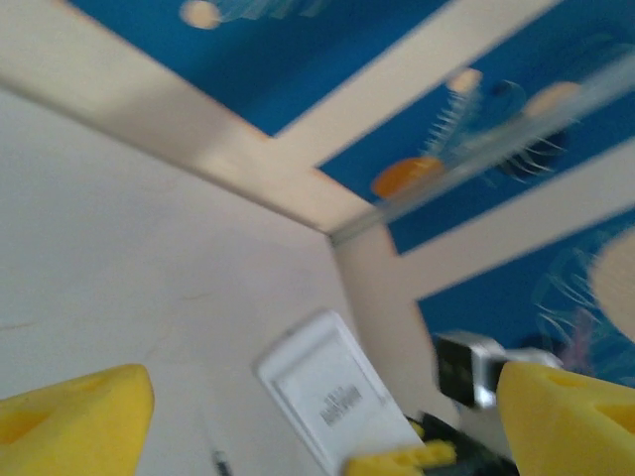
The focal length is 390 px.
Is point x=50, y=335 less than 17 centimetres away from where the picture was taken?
Nope
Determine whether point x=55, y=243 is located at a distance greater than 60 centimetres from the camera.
Nope
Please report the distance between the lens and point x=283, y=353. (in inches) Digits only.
7.7
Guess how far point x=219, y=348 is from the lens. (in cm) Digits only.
52.6
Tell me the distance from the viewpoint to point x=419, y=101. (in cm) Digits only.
69.9
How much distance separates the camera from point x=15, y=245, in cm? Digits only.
37.7
